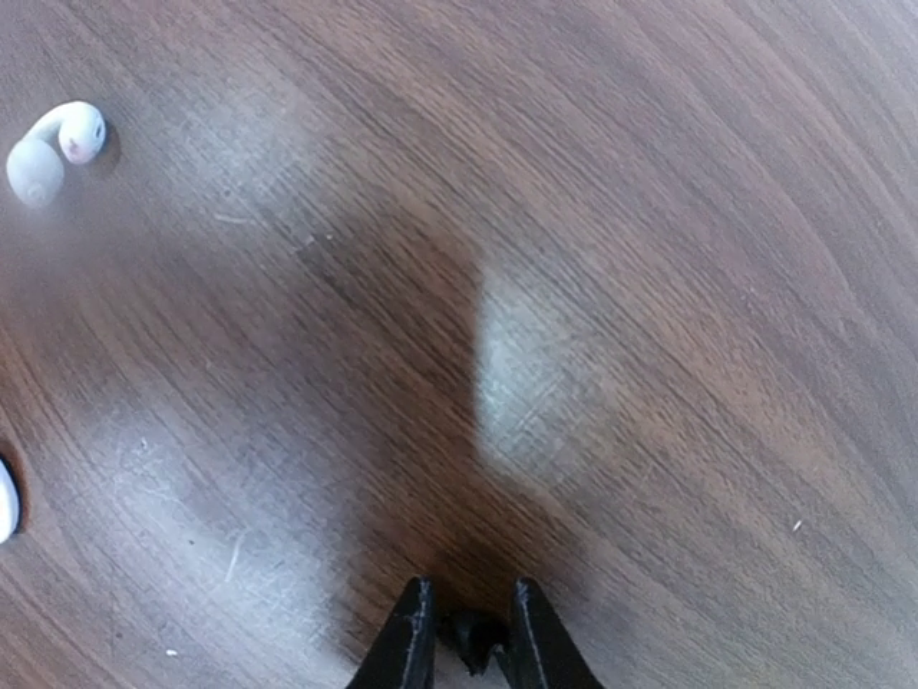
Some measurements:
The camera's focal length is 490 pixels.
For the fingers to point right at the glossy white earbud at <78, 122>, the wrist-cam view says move up.
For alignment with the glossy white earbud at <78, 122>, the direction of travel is left.
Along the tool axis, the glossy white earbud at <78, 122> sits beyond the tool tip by three centimetres.
